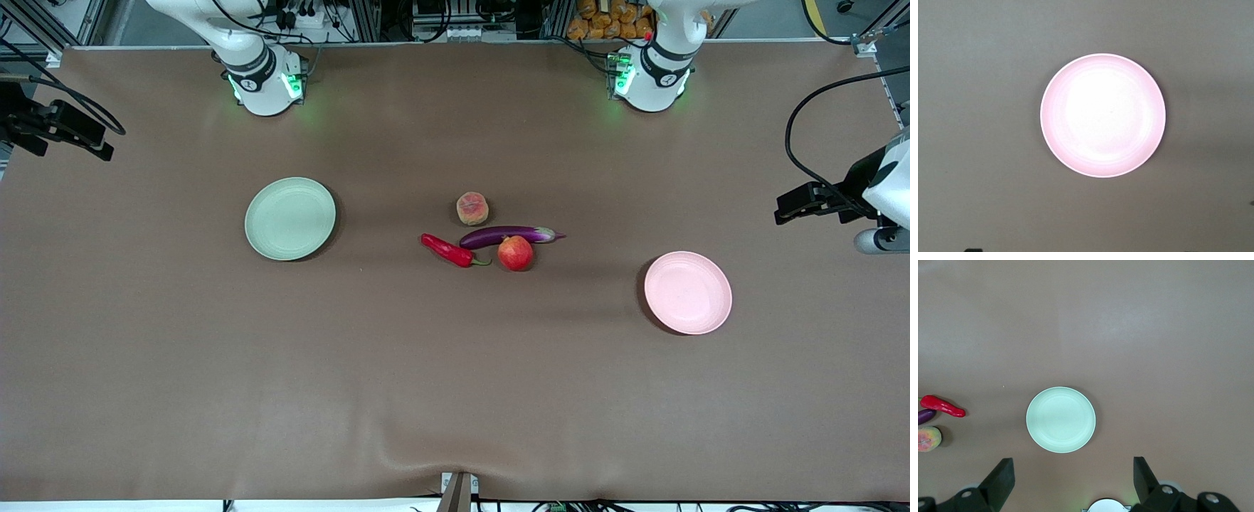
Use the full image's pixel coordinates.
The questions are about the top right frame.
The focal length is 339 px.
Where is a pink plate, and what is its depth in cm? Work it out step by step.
Position in the image: (1103, 113)
Endpoints: (1039, 115), (1166, 115)
Apparent size = 1166 − 1039 = 127 px
Real size ≈ 20.6 cm
Depth = focal length × real size / apparent size = 339 × 20.6 / 127 = 55.0 cm
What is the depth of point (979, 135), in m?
0.577
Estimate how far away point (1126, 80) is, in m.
0.544
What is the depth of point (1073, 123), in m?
0.561
